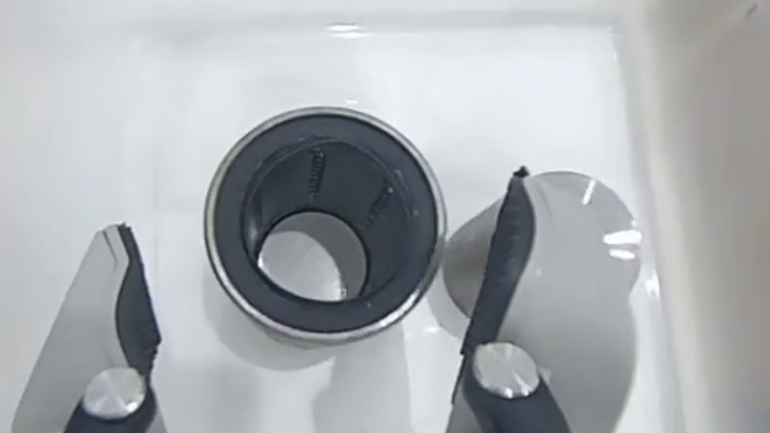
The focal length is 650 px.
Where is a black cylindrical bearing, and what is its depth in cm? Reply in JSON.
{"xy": [335, 176], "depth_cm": 16.0}
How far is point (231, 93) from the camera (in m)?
0.214
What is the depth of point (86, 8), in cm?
20.6
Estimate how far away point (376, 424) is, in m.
0.198
